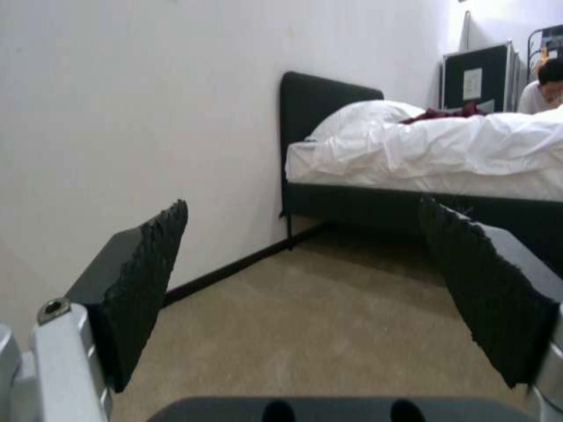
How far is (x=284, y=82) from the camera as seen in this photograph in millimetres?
1611

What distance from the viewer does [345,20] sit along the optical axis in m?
2.019

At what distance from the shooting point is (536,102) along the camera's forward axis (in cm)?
225.6

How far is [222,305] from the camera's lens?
1.226 meters

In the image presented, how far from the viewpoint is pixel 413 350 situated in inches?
35.33

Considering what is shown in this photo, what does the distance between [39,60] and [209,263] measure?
0.843 m

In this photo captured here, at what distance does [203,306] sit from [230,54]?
89.6 cm

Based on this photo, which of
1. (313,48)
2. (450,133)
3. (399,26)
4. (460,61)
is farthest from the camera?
(460,61)

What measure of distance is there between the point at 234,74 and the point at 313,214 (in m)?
0.672

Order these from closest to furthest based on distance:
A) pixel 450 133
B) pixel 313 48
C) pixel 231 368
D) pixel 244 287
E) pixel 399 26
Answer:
1. pixel 231 368
2. pixel 450 133
3. pixel 244 287
4. pixel 313 48
5. pixel 399 26

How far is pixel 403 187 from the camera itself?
3.935ft

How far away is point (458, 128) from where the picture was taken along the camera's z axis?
1070 mm

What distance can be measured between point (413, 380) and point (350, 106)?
1198mm

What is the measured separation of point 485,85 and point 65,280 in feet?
13.431

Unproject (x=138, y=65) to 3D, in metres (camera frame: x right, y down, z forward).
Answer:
(-0.563, -0.426, 1.089)

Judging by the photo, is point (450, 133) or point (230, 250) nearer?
point (450, 133)

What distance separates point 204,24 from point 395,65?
77.64 inches

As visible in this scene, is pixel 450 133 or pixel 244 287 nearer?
pixel 450 133

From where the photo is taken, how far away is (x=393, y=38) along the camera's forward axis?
100.86 inches

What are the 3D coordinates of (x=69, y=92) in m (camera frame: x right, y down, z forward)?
(-0.724, -0.304, 0.949)

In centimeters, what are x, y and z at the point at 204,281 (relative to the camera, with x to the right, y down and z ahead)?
(-37.9, 24.8, 136.8)

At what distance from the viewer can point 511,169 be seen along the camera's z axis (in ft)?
3.113

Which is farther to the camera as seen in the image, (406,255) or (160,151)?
(406,255)
